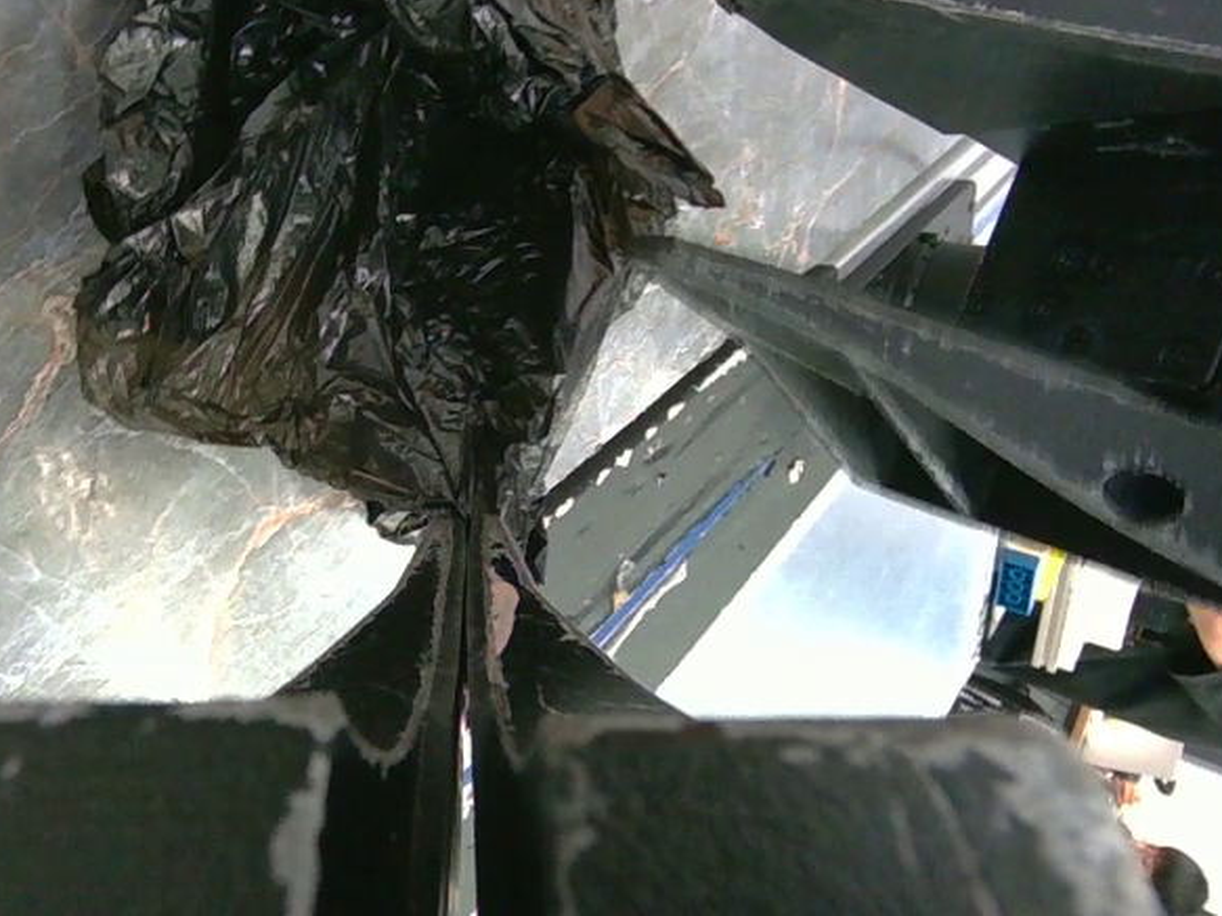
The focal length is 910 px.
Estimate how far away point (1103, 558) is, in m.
0.14
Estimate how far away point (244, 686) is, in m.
0.20
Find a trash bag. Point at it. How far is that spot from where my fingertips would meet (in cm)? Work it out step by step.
Where the fingertips would meet: pixel (465, 529), depth ≈ 14.9 cm
Trash bag: pixel (386, 170), depth ≈ 14.5 cm
Forward = object depth - fingertip depth = 14.5 - 14.9 = -0.4 cm
Right of the fingertips ≈ -1.3 cm
Down from the fingertips ≈ -5.8 cm
Total distance = sqrt(forward^2 + right^2 + down^2) = sqrt((-0.4)^2 + (-1.3)^2 + (-5.8)^2) = 6.0 cm
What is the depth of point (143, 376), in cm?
14.1
